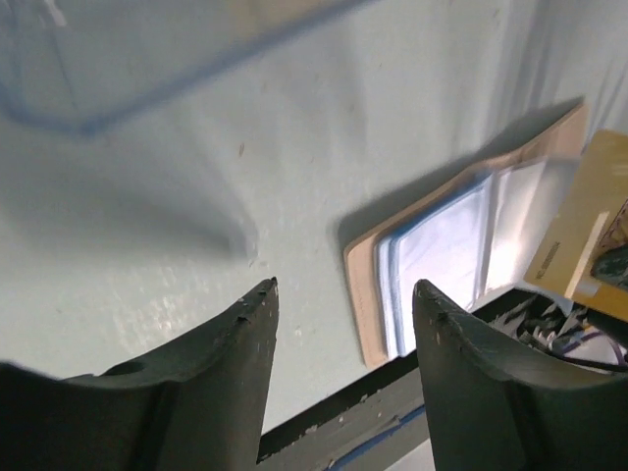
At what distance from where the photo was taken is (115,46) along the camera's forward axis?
10.1cm

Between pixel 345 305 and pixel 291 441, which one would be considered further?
pixel 291 441

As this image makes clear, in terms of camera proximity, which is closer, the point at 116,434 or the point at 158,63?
the point at 116,434

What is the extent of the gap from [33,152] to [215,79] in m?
0.047

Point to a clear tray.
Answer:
(107, 70)

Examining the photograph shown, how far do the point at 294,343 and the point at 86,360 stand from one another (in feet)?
0.274

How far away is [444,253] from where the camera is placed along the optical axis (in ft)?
0.688

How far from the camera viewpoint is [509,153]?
198 mm

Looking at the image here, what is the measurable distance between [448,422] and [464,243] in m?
0.138

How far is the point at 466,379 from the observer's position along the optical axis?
79 millimetres

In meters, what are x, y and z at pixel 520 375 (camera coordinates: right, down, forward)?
(0.033, 0.023, 0.065)

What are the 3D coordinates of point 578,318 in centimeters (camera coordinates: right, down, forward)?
(24.4, 7.6, 36.7)

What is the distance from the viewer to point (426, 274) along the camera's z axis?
0.210 m

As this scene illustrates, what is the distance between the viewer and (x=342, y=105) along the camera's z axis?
0.459 feet

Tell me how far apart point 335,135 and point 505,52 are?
83mm

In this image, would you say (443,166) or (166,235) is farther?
(443,166)

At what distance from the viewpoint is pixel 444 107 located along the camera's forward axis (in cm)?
16.3

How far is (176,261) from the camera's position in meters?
0.140
